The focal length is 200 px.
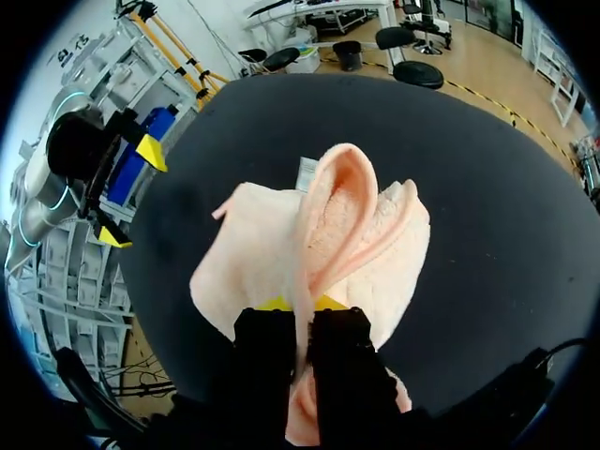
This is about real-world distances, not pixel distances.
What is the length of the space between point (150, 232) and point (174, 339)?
0.24m

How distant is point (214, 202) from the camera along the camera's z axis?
0.29 m

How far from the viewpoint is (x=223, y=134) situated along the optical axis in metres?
0.36

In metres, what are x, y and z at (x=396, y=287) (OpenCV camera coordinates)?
(0.076, 0.054, 0.146)

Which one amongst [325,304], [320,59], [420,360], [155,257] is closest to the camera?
[325,304]

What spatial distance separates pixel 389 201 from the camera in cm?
15.8

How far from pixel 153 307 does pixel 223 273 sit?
0.26m

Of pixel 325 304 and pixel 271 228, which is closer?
pixel 325 304

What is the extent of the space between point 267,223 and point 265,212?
1.4 centimetres

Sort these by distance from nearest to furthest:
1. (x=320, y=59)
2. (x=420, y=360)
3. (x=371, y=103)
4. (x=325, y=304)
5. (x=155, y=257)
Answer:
(x=325, y=304) → (x=420, y=360) → (x=371, y=103) → (x=155, y=257) → (x=320, y=59)

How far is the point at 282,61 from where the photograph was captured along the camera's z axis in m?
1.01

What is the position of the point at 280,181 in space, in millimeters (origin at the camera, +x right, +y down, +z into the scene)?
(-32, -55, 259)

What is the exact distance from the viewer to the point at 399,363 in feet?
0.46

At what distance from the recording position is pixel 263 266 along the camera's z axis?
0.657ft

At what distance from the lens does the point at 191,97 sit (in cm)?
120.5

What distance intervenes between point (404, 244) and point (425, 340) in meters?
0.10

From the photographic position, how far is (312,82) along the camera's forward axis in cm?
32.4

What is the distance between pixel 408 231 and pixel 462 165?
0.443 ft

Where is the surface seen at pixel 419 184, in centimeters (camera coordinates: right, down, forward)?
(13.2, -4.4, 19.7)

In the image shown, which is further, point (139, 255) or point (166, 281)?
point (139, 255)

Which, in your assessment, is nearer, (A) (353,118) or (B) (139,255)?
(A) (353,118)

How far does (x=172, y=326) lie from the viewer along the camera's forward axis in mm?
255

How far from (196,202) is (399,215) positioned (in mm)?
315
